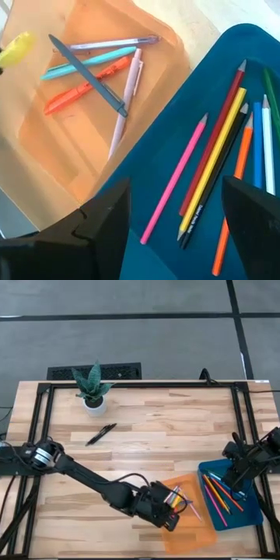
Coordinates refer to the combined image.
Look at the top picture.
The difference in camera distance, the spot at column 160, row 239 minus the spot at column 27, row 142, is -0.082 m.
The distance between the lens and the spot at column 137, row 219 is 0.304 m.
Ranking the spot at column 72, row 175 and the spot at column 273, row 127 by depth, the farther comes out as the spot at column 72, row 175.
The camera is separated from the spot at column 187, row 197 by 0.270 m.
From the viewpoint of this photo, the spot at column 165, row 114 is 0.217 m away.
